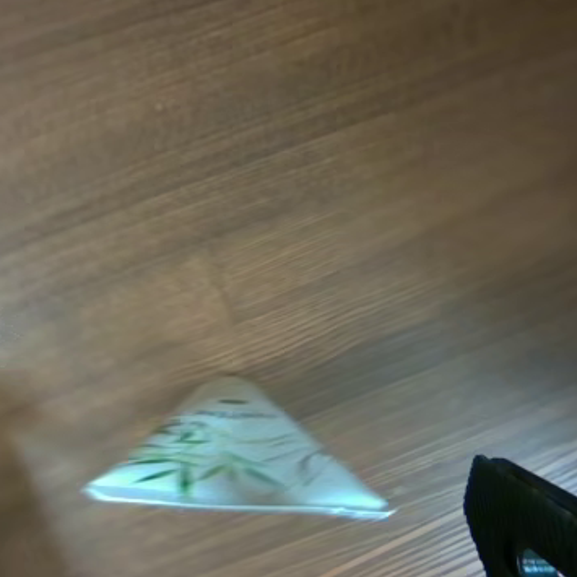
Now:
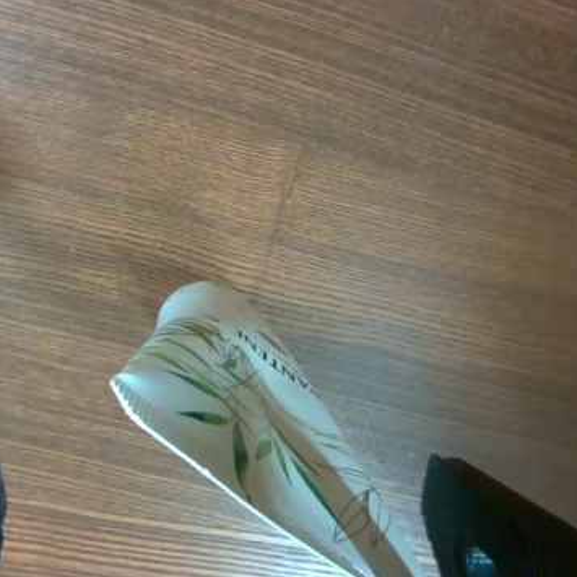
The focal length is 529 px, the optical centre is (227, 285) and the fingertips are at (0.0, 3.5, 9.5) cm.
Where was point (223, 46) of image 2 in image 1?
[113, 224]
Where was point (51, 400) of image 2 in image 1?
[162, 542]
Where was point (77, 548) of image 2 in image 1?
out of view
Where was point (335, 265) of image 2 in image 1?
[290, 307]
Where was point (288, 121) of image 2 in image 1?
[188, 238]
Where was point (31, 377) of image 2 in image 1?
[137, 535]
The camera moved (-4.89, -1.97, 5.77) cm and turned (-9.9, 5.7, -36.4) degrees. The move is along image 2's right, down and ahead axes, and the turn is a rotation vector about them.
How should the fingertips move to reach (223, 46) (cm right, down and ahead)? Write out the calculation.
Same point in image 1: (113, 224)
Lens distortion: small
Without the rotation = (113, 224) rotated by (9.9, -5.7, 36.4) degrees = (146, 55)
Parallax in x = 146 - 223 = -77 px
Pixels from centre = 146 - 227 = -81 px
Depth = (focal length * move right - pixels from centre * move ahead) / parallax = (529 * (-4.89) - (-81) * 5.77) / (-77) = (-2586.81 - (-467.37)) / (-77) = -2119.44 / (-77) = 27.5 cm
Right of the camera = (x - centre x) * depth / focal length = (223 - 227) * 27.5 / 529 = -0.2 cm
Down from the camera = (y - centre y) * depth / focal length = (46 - 285) * 27.5 / 529 = -12.4 cm
Offset = (right, down, depth) - fingertips = (-0.2, -12.4, 27.5) - (0.0, 3.5, 9.5) = (-0.2, -15.9, 18.0) cm
Between the fingers? no
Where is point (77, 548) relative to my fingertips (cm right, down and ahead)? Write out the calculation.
Same point in image 1: out of view, so can't triangulate
Estimated depth ~ 29.1 cm
Right of the camera = (x - centre x) * depth / focal length = (77 - 227) * 29.1 / 529 = -8.3 cm
Down from the camera = (y - centre y) * depth / focal length = (548 - 285) * 29.1 / 529 = 14.5 cm
Offset = (right, down, depth) - fingertips = (-8.3, 14.5, 29.1) - (0.0, 3.5, 9.5) = (-8.3, 11.0, 19.6) cm
Between the fingers? no
